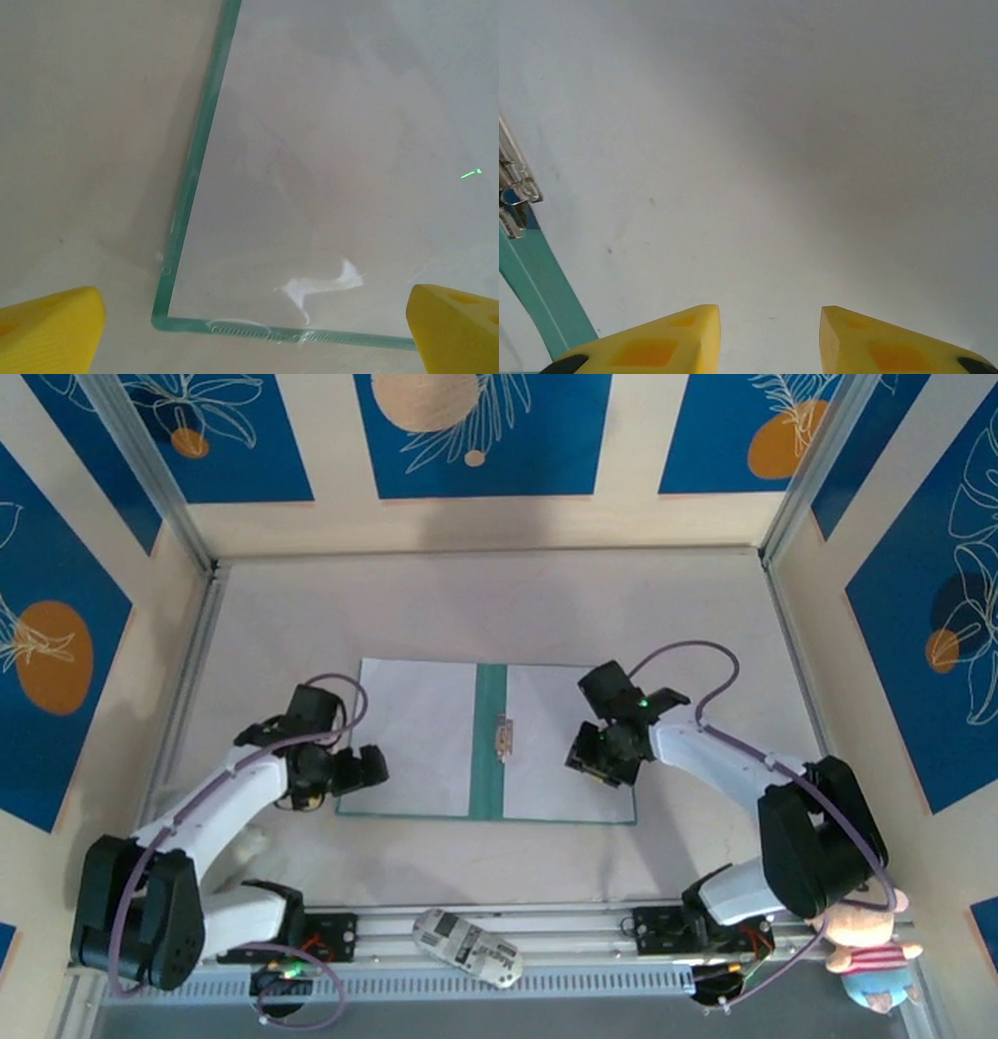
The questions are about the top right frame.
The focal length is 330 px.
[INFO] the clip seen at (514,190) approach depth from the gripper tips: 7.9 cm
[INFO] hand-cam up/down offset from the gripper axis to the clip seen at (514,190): 0.4 cm up
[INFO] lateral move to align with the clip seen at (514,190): 12.8 cm left
